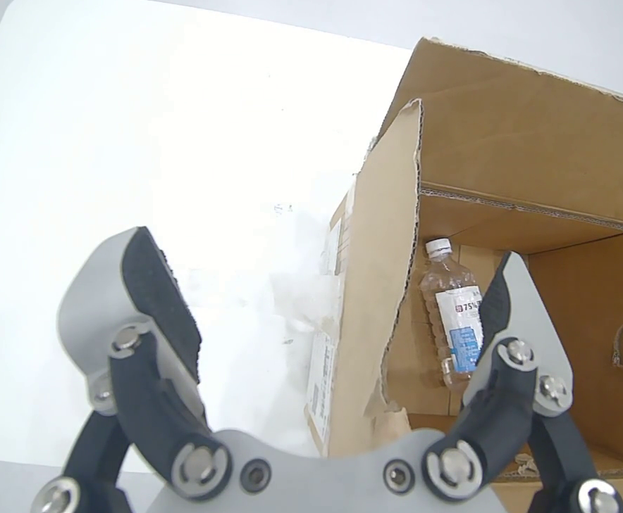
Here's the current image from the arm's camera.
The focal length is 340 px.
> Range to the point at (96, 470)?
Around 0.075 m
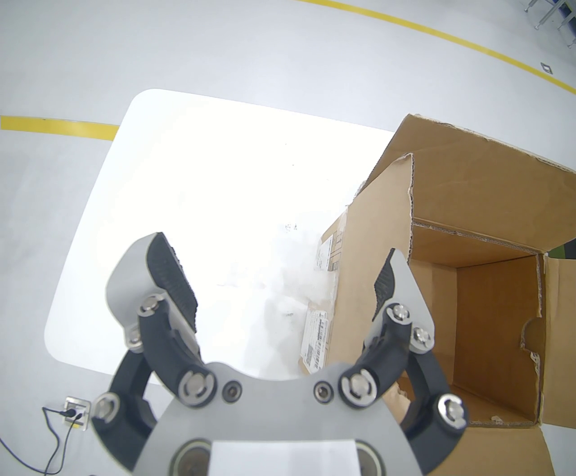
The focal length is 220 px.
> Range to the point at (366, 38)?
Around 1.469 m
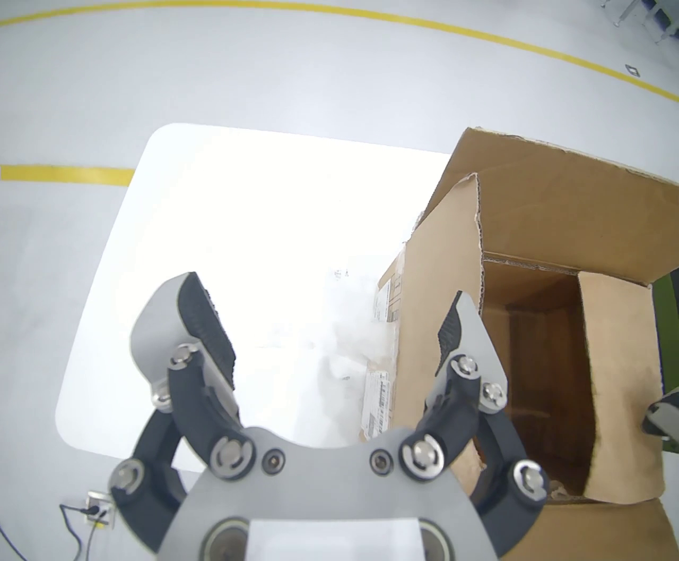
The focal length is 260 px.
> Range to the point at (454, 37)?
Around 1.578 m
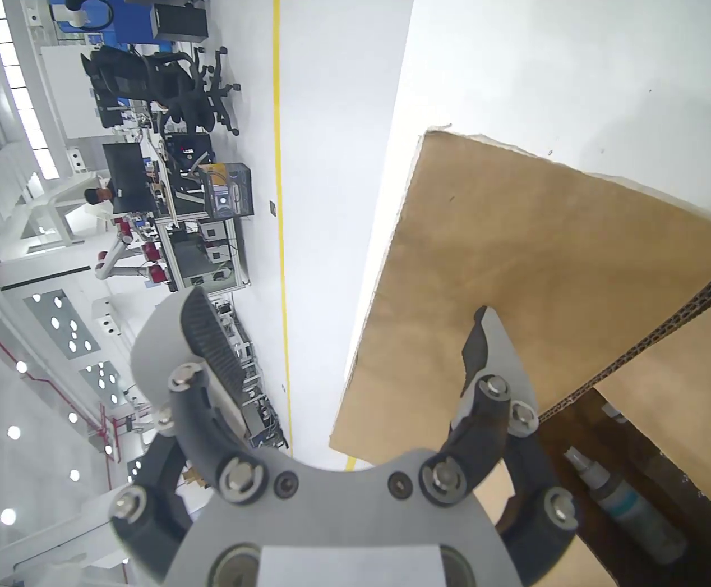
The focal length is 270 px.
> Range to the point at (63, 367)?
Around 4.905 m
